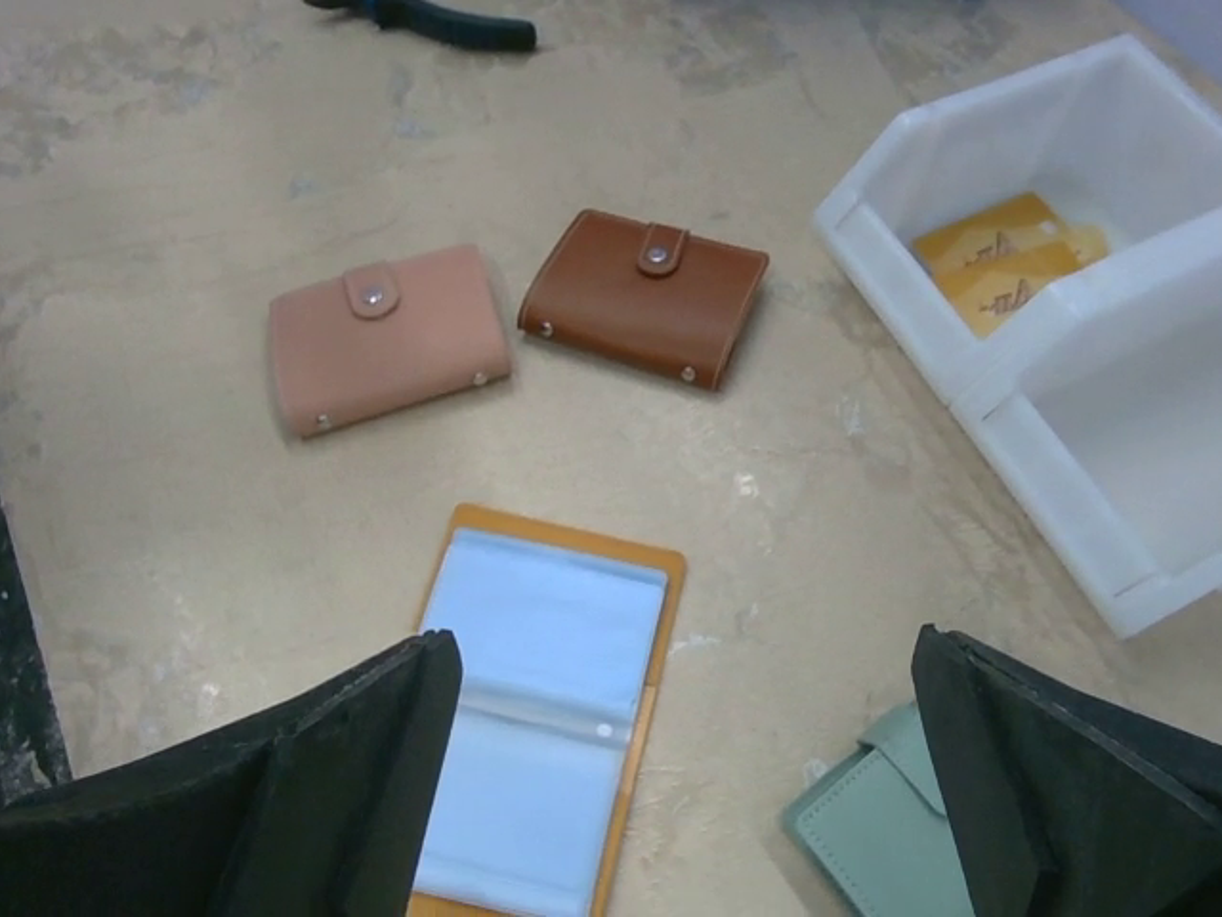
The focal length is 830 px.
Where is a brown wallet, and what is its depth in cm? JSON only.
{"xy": [640, 295], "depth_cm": 40.6}
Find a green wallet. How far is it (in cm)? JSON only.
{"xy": [865, 820], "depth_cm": 29.1}
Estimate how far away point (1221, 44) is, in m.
0.51
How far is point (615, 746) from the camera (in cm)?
32.0
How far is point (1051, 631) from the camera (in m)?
0.35
